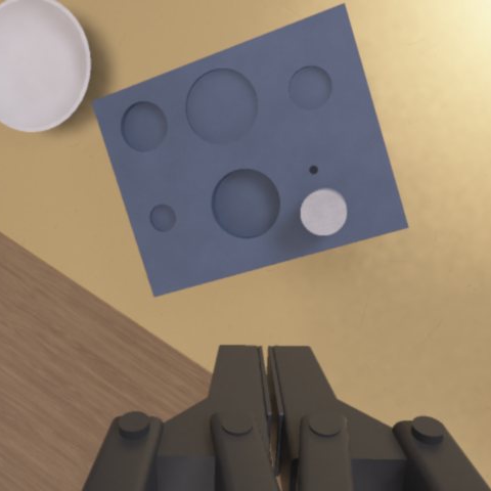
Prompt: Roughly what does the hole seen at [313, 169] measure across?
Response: 5mm.

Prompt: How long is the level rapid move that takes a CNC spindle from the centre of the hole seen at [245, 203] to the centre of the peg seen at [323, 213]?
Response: 49mm.

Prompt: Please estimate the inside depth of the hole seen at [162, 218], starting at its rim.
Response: 5mm.

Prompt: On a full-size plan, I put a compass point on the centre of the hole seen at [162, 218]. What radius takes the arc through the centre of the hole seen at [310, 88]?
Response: 123mm.

